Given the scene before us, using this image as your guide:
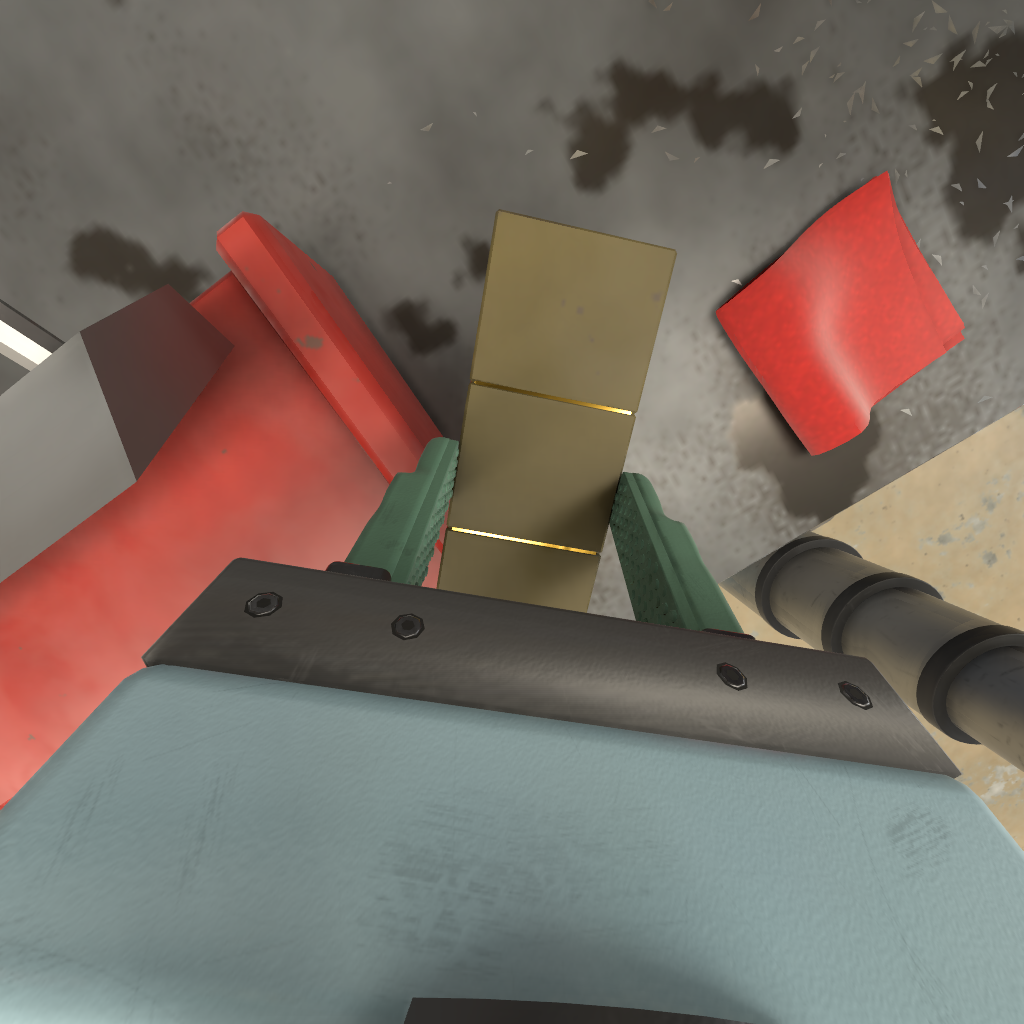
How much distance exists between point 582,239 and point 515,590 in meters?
0.124

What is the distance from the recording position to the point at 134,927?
3.1 cm

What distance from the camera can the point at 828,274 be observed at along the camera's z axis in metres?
0.241

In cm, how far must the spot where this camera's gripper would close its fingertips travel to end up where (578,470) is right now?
1.6

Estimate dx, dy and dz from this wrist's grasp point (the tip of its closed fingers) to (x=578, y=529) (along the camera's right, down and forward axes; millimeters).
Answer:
(16, 19, 0)

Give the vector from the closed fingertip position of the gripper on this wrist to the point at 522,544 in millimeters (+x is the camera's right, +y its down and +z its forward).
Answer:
(-5, 25, 1)

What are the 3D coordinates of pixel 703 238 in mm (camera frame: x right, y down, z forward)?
(117, -168, 246)

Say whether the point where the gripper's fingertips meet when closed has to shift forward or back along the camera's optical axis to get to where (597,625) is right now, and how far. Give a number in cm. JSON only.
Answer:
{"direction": "back", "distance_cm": 8.6}

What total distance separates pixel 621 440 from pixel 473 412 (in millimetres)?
54

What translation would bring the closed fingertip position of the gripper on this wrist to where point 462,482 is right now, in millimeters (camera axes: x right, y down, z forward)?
(-27, 2, -5)

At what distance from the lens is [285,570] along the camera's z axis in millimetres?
64

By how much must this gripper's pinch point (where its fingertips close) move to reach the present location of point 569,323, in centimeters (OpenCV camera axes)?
(1.0, -5.1, -1.7)

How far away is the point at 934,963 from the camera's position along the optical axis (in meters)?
0.038

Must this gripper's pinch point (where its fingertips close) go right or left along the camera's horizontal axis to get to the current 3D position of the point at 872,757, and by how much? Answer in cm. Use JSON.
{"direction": "right", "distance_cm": 4.0}

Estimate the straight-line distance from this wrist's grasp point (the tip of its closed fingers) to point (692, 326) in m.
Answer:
0.184

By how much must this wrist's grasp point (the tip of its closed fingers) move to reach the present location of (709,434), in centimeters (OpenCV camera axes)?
(12.6, -4.0, 12.1)

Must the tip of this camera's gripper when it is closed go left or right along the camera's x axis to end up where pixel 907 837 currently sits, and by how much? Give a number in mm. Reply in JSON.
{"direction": "right", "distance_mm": 37}

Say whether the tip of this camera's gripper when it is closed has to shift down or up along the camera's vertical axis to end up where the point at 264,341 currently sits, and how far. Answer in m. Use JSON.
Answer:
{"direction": "up", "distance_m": 0.071}

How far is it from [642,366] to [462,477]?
7.4 centimetres

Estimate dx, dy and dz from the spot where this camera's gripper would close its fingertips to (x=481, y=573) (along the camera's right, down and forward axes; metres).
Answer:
(-0.021, 0.036, 0.003)
